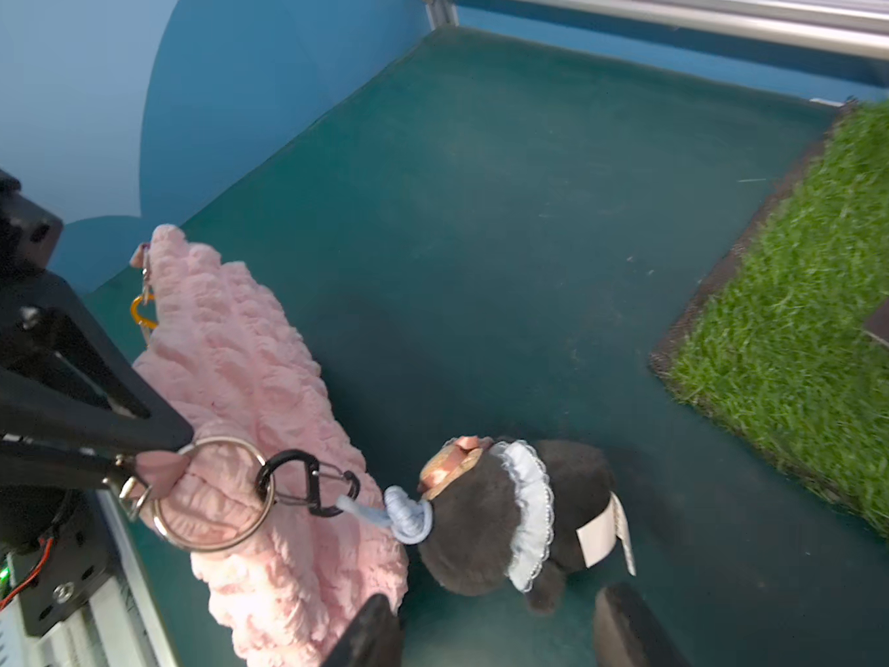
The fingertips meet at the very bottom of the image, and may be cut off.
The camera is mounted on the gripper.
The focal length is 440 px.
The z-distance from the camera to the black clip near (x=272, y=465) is 20cm.
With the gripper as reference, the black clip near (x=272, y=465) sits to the left.
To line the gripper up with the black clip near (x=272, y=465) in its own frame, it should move 10cm to the left and 3cm down.
